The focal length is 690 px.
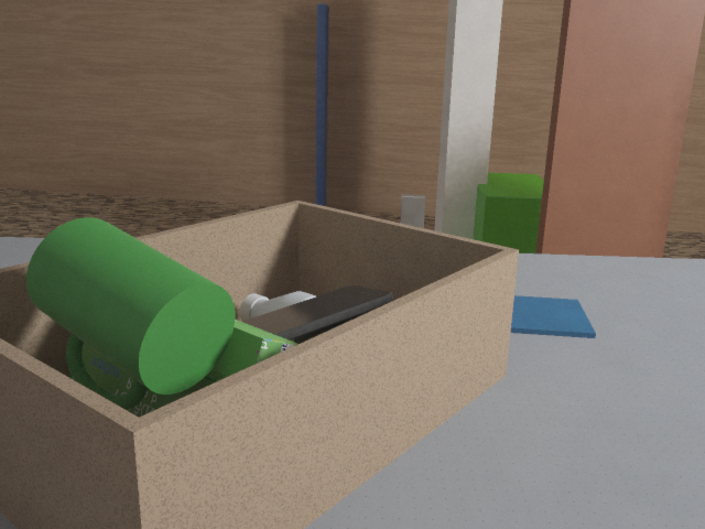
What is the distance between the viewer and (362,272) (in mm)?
697

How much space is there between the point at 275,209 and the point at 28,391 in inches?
14.66

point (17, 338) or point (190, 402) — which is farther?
point (17, 338)

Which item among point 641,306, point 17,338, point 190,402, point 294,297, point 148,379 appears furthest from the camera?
point 641,306

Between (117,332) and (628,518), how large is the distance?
1.114ft

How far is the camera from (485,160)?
8.672 ft

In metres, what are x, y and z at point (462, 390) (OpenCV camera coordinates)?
(0.090, 0.103, 0.562)

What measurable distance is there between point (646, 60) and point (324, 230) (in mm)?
1147

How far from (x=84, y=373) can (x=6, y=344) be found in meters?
0.085

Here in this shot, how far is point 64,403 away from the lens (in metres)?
0.346

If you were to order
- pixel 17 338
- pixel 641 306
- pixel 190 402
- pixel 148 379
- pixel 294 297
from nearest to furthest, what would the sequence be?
pixel 190 402 < pixel 148 379 < pixel 17 338 < pixel 294 297 < pixel 641 306

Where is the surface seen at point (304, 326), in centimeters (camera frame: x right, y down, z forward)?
(-3.7, 4.8, 53.5)

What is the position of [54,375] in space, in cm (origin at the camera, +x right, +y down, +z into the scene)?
(-15.2, 5.7, 35.8)

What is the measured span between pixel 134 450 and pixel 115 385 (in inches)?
8.33

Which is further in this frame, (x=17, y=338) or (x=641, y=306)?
(x=641, y=306)

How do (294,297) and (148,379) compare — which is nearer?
(148,379)

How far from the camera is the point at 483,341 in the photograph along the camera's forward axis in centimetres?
57.3

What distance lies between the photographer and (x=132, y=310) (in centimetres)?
39.9

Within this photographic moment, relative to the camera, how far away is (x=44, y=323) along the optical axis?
539 mm

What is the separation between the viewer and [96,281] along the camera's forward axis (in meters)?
0.418

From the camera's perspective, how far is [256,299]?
662 millimetres

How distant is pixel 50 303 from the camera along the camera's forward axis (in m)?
0.440

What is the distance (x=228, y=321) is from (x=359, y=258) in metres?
0.269
